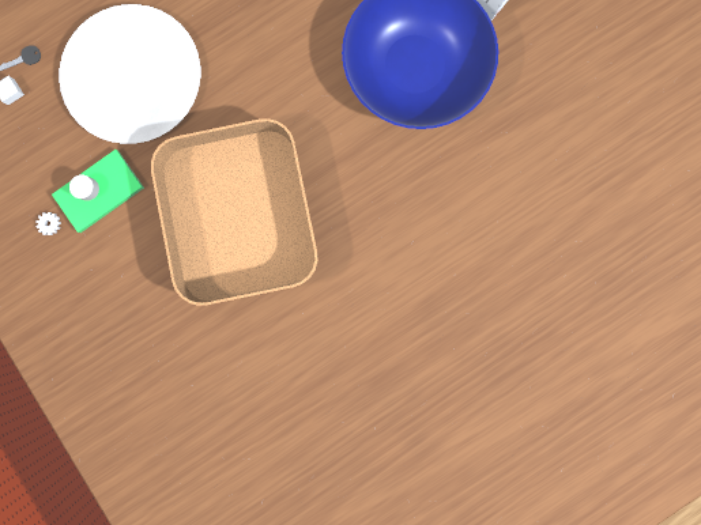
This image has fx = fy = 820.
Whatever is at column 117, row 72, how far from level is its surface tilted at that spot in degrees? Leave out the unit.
0

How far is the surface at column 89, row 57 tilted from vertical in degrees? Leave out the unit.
68

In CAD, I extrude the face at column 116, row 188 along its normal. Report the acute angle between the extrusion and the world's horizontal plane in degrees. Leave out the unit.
90

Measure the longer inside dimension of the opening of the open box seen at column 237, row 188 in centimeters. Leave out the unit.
19

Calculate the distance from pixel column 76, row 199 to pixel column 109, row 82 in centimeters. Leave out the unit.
15

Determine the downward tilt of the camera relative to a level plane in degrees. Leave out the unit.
88

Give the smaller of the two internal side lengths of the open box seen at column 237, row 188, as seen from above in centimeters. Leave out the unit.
16

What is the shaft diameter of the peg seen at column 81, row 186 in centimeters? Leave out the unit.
3

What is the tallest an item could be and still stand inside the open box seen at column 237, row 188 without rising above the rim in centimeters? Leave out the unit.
6

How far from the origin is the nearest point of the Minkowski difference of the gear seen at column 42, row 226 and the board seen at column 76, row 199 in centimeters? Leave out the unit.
1

